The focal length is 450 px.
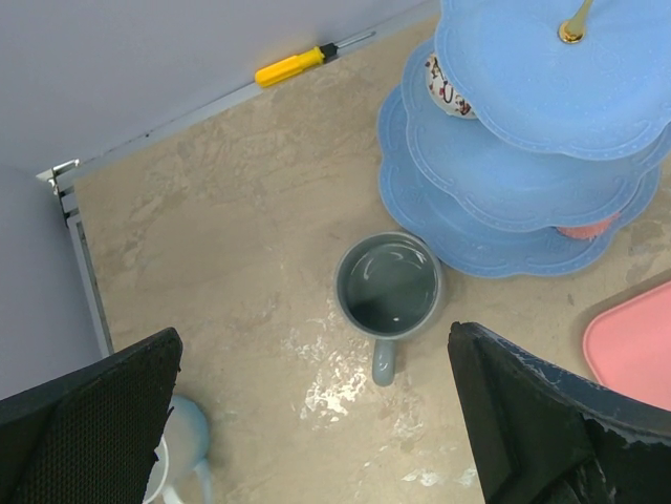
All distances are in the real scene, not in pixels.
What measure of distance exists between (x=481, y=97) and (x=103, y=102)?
0.423 metres

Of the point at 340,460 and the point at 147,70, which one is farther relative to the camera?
the point at 147,70

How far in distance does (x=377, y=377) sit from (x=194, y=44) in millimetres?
375

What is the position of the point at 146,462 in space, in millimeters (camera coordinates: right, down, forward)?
(-50, 55, 118)

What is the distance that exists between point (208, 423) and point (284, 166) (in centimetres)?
28.7

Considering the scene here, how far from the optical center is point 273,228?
1.613ft

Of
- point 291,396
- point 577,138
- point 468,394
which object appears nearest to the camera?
point 468,394

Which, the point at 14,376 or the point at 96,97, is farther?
the point at 96,97

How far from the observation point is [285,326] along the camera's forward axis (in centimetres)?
47.3

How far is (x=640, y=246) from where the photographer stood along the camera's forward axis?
413 mm

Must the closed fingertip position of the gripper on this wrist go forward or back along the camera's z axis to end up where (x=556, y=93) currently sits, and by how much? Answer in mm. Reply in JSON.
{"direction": "forward", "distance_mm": 100}

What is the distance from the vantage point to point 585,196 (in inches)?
12.87

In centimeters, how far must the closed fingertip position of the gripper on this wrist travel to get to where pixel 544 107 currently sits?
18.9

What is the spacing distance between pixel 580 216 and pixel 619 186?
3.6 cm

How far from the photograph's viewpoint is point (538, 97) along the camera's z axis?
0.817 ft

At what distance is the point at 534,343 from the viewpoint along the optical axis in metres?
0.420

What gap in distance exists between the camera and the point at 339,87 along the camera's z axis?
499 millimetres

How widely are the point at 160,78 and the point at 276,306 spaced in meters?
0.275

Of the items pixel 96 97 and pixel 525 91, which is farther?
pixel 96 97

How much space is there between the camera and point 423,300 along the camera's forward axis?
440 mm

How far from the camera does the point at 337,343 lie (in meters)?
0.459

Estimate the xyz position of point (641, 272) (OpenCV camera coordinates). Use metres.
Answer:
(0.285, 0.019, 0.409)

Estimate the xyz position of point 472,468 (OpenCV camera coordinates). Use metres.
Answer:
(0.129, 0.204, 0.416)

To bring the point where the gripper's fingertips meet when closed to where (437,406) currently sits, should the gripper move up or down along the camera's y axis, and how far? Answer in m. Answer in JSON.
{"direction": "down", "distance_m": 0.123}

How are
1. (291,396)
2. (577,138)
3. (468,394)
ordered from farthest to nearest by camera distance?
(291,396)
(577,138)
(468,394)

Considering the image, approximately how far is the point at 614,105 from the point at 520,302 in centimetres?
22.9

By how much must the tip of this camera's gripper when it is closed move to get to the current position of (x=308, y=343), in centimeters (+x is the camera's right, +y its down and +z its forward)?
(-2.3, 6.8, 31.7)
